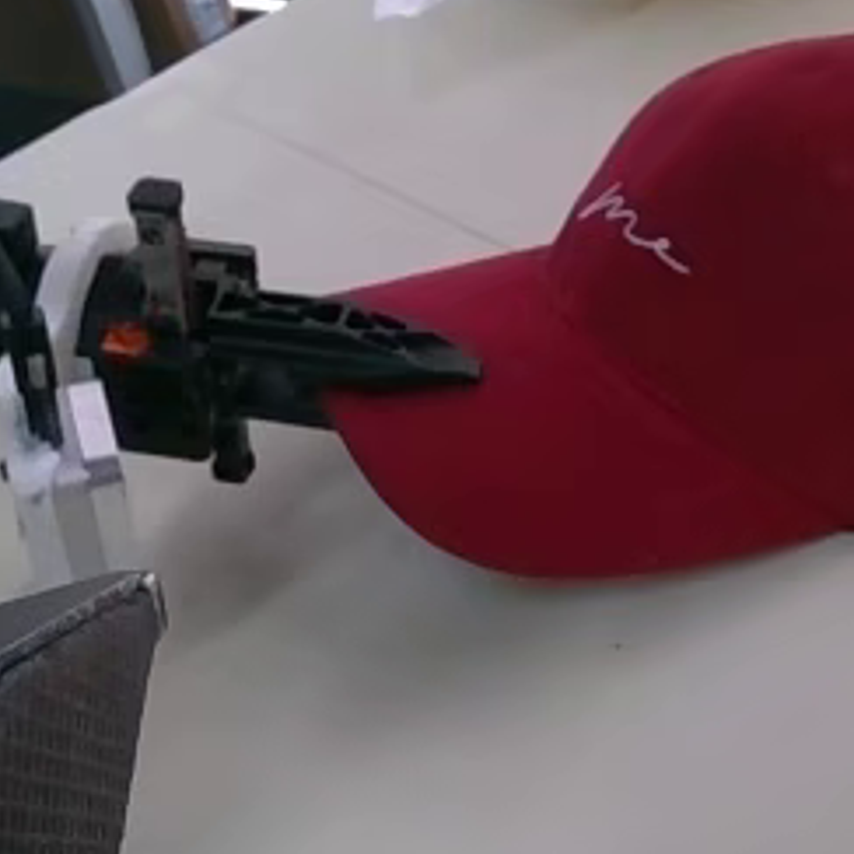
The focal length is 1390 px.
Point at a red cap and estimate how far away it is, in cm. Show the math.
Position in the image: (824, 306)
Opposite edges: (623, 136), (825, 533)
Apparent span = sqrt((825 - 623)**2 + (533 - 136)**2) = 445 px
Real span ~ 12.7 cm
Depth = focal length * real span / apparent span = 1390 * 12.7 / 445 = 39.7 cm
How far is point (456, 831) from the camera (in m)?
0.346
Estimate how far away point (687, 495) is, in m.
0.387
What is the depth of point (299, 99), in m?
0.684
